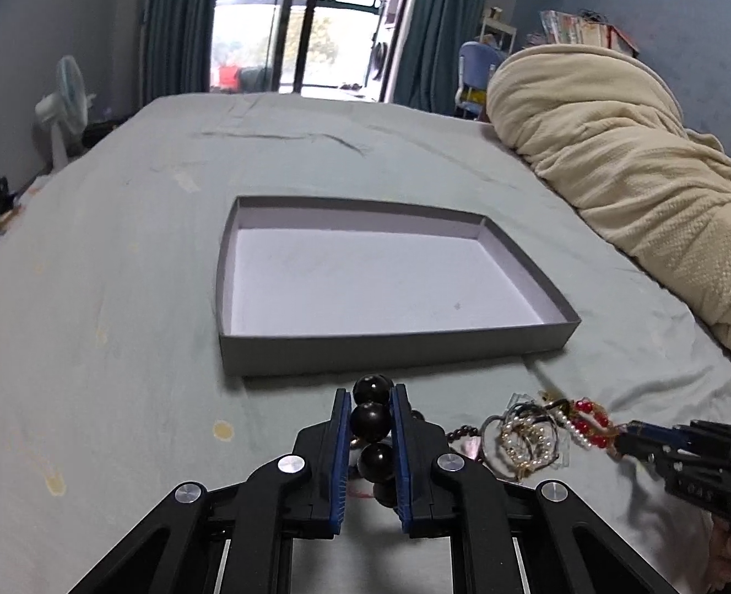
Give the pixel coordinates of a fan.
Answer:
(64, 106)

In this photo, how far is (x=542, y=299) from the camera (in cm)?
30.8

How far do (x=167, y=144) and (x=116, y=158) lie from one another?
0.334 ft

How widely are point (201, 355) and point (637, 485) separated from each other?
336 mm

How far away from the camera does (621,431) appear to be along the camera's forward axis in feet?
0.636

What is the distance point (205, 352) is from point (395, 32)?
8.860 feet

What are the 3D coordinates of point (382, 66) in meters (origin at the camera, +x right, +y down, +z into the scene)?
(0.152, -2.338, 2.868)

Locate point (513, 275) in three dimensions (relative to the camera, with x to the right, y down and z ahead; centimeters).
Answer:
(16.2, -2.5, 34.7)

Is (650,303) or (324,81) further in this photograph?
(324,81)

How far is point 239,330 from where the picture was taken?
8.60 inches

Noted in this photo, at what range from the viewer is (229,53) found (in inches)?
76.44

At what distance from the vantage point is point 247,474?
0.149m

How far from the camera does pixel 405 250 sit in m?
0.345

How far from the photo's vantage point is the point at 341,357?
7.78 inches

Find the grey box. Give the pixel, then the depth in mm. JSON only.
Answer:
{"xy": [395, 346], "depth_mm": 202}

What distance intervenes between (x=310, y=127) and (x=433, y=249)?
0.476 meters

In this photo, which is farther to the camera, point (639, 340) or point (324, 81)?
point (324, 81)

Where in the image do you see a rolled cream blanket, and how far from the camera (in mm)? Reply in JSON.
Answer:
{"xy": [648, 172], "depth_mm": 481}

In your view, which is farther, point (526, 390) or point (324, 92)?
point (324, 92)

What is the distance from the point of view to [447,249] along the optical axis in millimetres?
368

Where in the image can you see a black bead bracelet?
(373, 420)
